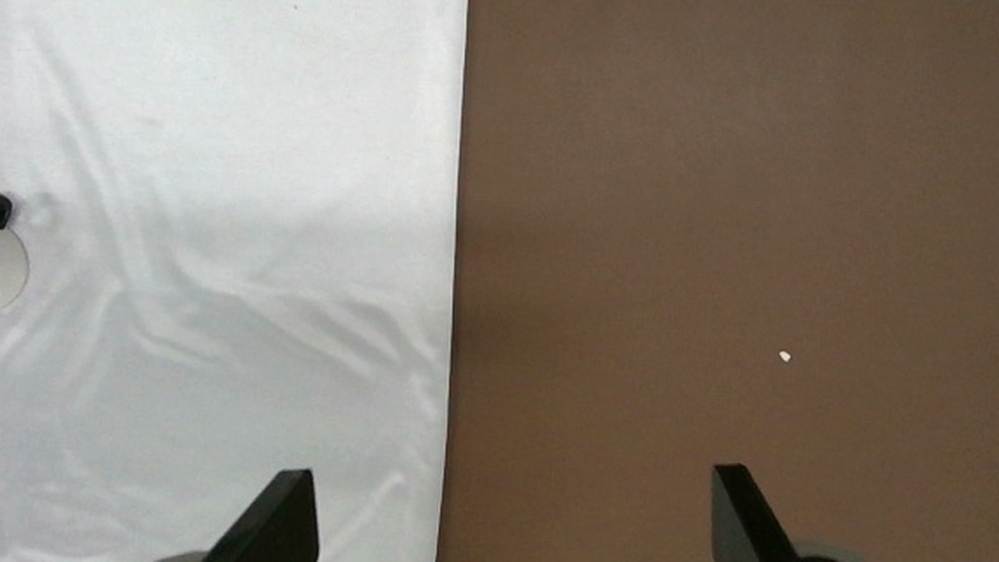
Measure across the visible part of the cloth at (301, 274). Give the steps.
Actual size ≈ 38.0 cm
Opposite edges: (30, 261), (451, 282)
Size in pixels = √((451 − 30)² + (282 − 261)²) = 422 px
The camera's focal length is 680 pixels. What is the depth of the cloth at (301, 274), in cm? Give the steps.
Distance = focal length × actual size ÷ size in pixels = 680 × 38.0 ÷ 422 = 61.2 cm
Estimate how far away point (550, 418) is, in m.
0.61
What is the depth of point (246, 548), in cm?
11.5
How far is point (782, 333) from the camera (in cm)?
59.9
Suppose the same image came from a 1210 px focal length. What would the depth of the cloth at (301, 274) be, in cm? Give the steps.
Distance = focal length × actual size ÷ size in pixels = 1210 × 38.0 ÷ 422 = 109.0 cm
